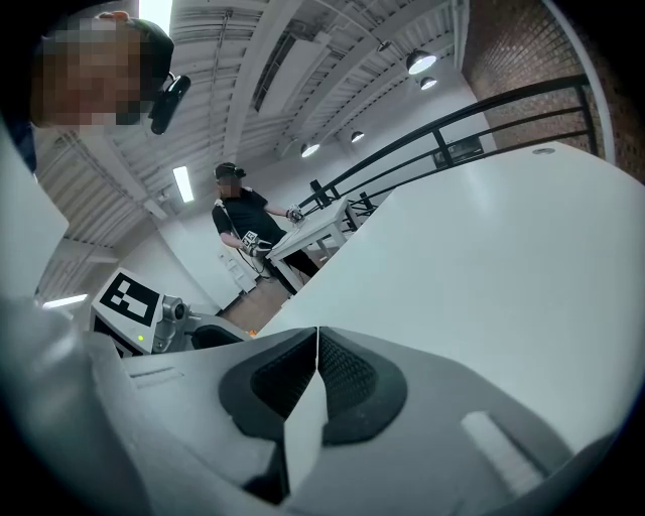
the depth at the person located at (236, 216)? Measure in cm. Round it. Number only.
107

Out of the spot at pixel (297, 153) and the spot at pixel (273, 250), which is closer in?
spot at pixel (273, 250)

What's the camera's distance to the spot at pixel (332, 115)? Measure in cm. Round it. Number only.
384

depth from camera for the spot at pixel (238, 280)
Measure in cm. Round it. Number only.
351

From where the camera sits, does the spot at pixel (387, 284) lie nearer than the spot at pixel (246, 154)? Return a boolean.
True

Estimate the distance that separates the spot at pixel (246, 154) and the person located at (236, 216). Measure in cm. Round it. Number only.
356

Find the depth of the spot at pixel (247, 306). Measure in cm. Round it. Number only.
278

